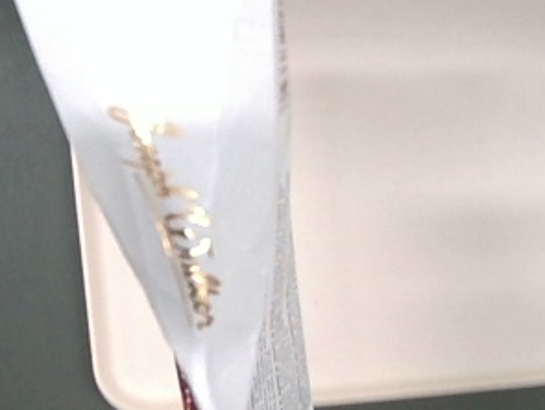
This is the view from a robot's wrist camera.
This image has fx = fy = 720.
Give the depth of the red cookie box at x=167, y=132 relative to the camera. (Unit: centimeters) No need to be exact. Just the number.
12
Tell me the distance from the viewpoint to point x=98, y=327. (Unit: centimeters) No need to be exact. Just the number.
43
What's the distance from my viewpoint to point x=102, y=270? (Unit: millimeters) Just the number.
427
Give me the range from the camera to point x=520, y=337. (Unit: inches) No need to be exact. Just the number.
18
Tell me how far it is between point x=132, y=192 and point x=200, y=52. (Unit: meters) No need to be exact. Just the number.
0.03
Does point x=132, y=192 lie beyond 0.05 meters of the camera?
yes
